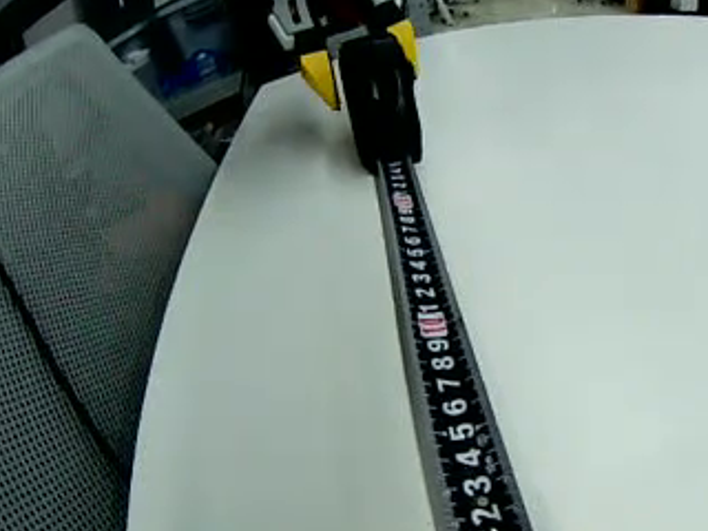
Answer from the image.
Q1. From the camera, how far is pixel (476, 116)? (in centimetres) Reply in plain English.
A1. Looking through the camera, pixel (476, 116) is about 35.1 centimeters away.

Q2. From the camera, how far is pixel (693, 253)? (in centimetres) Reply in plain English.
A2. Looking through the camera, pixel (693, 253) is about 17.8 centimeters away.

Q3. From the camera, how far is pixel (662, 505)? (in centimetres) Reply in plain English.
A3. Looking through the camera, pixel (662, 505) is about 10.5 centimeters away.

Q4. From the camera, how far is pixel (582, 417)? (in centimetres) Reply in plain English.
A4. Looking through the camera, pixel (582, 417) is about 13.9 centimeters away.

Q5. From the camera, how far is pixel (226, 434)? (in centimetres) Reply in plain English.
A5. Looking through the camera, pixel (226, 434) is about 18.5 centimeters away.

